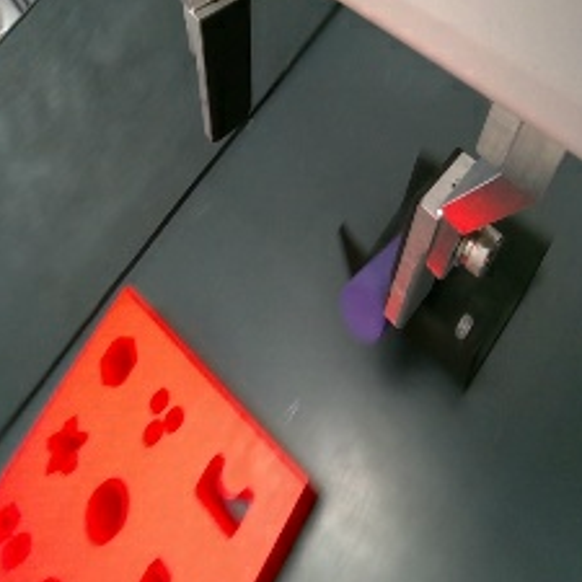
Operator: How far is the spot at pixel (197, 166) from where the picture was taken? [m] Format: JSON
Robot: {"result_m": 0.471}
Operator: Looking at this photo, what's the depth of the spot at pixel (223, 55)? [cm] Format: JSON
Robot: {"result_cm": 15.2}
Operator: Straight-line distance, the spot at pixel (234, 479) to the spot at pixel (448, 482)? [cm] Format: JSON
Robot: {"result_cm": 16.3}
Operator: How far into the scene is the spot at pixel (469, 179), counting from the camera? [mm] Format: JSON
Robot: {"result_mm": 100}
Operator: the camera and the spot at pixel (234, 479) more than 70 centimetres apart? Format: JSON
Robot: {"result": false}
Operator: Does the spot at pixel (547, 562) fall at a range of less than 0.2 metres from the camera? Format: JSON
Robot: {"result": false}
